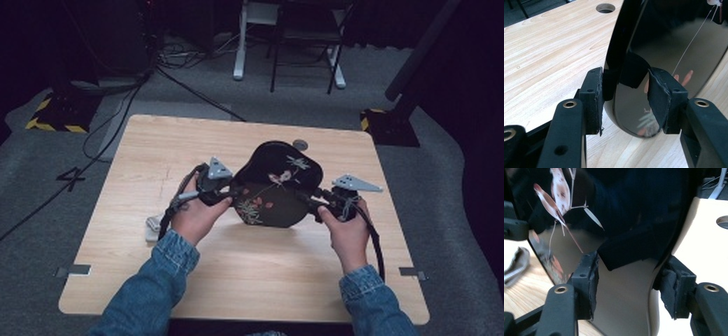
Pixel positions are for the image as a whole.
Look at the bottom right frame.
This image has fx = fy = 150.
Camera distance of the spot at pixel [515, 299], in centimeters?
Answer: 26.3 cm.
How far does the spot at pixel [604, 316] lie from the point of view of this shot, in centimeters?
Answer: 15.2 cm.
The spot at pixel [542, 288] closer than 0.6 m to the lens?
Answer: Yes.
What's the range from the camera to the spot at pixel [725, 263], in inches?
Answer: 9.1 in.
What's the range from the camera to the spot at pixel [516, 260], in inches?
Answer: 12.0 in.
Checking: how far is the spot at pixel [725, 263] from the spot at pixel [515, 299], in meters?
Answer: 0.352 m.
